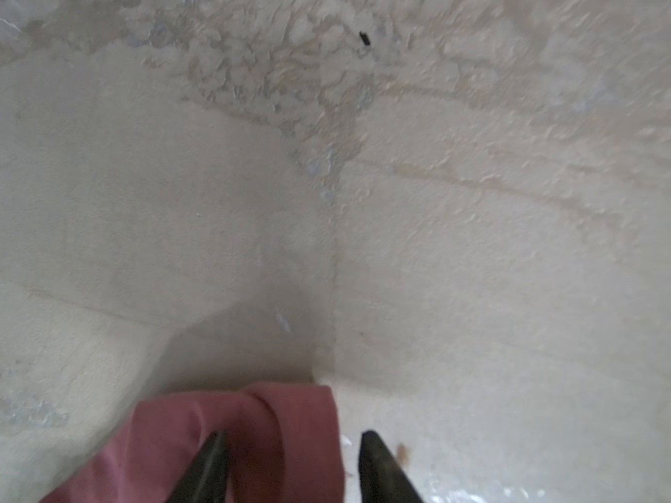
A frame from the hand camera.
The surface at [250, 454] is 2.8 cm above the floor.
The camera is 11.8 cm above the floor.
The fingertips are 2.7 cm off the floor.
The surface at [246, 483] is 3.1 cm above the floor.
